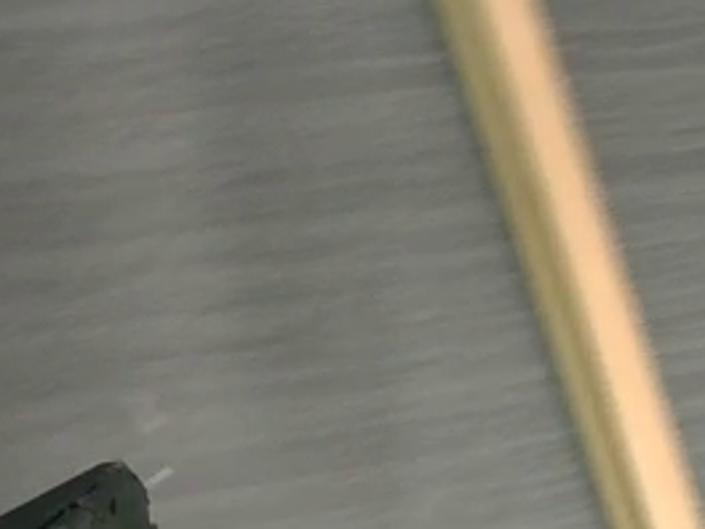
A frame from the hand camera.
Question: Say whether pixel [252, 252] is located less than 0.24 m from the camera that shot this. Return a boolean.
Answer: False

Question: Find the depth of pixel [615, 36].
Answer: Around 0.341 m.

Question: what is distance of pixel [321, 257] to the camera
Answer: Around 0.324 m.

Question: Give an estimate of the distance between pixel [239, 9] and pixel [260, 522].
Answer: Around 0.139 m.

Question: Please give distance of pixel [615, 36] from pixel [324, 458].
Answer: Around 0.150 m.

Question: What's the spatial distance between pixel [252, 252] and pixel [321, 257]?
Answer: Around 0.019 m.

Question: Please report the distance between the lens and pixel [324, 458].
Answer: Around 0.321 m.

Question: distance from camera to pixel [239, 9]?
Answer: Around 0.326 m.

